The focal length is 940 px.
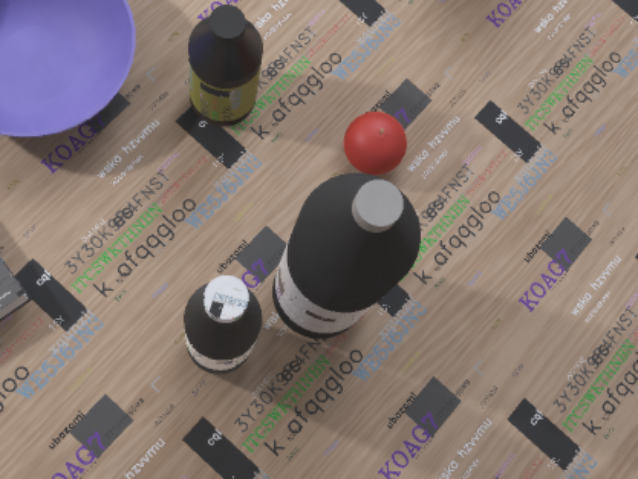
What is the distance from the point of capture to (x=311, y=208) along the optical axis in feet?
2.117

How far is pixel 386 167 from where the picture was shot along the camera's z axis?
879 millimetres

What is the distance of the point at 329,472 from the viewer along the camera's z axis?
846 mm

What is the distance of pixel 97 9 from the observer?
0.897 meters

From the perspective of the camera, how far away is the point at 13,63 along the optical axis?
2.932 feet

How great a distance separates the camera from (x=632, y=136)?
37.77 inches

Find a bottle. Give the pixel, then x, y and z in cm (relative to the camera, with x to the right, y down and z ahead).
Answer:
[345,254], at (1.7, 1.0, 62.1)

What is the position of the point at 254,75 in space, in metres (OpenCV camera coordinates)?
(-0.056, -0.143, 0.822)

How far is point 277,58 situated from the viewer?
932 mm

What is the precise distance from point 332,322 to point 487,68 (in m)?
0.347

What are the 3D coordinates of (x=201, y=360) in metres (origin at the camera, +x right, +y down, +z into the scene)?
(-0.097, 0.100, 0.783)

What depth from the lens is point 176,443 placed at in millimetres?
836
